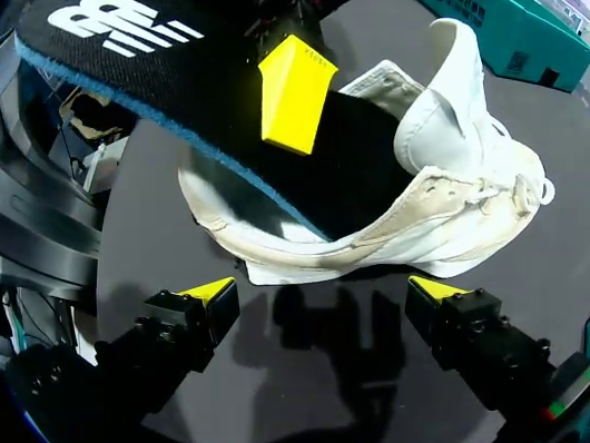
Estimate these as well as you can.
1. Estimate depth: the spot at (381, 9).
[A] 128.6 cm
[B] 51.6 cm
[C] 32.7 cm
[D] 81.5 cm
[C] 32.7 cm
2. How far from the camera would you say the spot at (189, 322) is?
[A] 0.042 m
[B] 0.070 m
[B] 0.070 m
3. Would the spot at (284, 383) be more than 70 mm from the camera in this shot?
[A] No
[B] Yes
[B] Yes
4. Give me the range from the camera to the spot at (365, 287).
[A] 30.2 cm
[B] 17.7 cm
[B] 17.7 cm
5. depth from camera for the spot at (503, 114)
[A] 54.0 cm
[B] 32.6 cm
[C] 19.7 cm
[C] 19.7 cm
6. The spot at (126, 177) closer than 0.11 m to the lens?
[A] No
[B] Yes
[A] No
